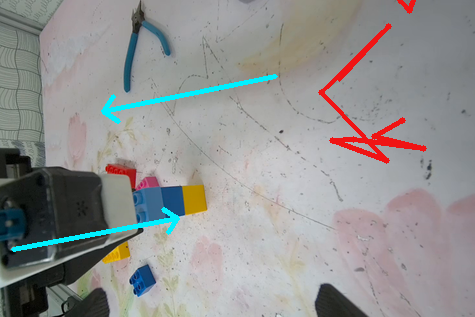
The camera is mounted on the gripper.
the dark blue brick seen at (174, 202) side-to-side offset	left: 0.039m
